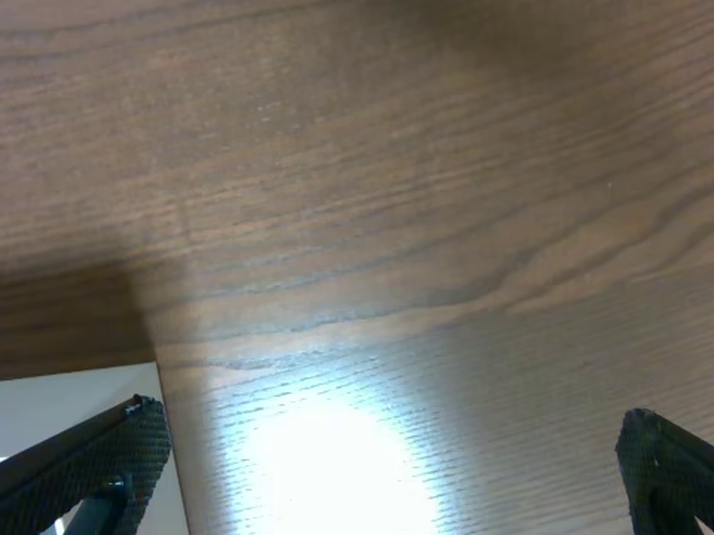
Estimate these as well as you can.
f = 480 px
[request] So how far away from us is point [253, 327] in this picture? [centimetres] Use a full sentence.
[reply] From the viewpoint of this photo, point [253, 327] is 29 cm away.
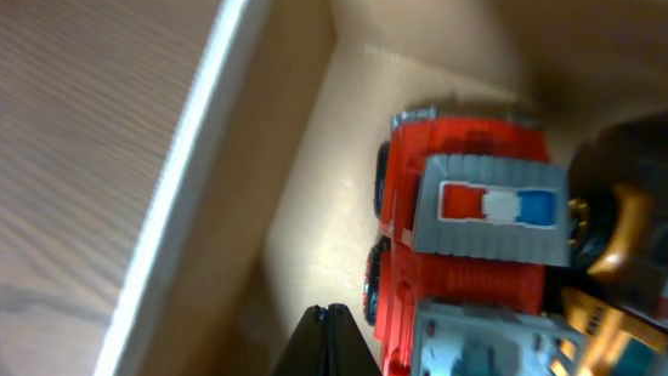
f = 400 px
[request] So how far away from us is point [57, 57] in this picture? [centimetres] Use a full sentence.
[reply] From the viewpoint of this photo, point [57, 57] is 19 cm away.
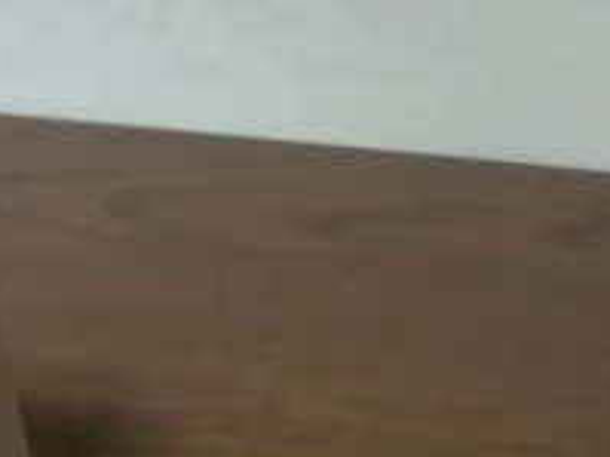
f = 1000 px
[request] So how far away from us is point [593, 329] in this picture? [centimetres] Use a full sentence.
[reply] From the viewpoint of this photo, point [593, 329] is 44 cm away.
